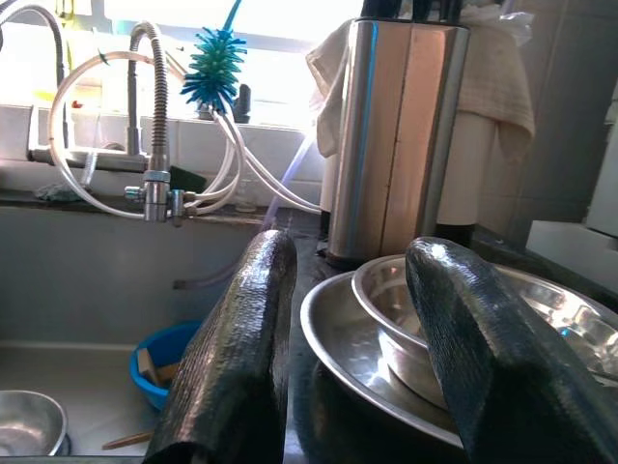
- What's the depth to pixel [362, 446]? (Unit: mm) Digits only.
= 178
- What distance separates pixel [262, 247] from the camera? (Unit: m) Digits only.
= 0.09
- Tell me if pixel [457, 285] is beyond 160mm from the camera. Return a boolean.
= False
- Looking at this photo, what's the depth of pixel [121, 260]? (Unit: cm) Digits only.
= 57
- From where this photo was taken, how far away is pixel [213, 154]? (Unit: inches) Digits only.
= 23
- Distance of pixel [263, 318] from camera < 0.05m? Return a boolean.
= False
